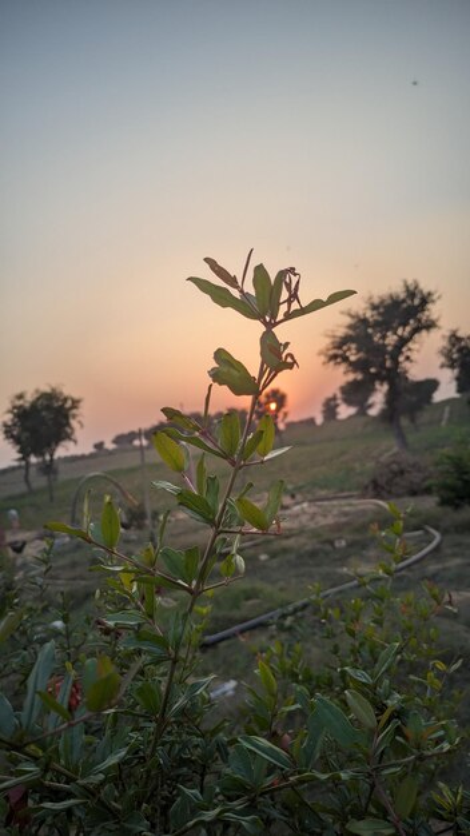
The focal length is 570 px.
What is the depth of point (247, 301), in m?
1.29
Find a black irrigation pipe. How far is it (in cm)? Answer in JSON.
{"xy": [307, 601], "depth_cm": 488.3}
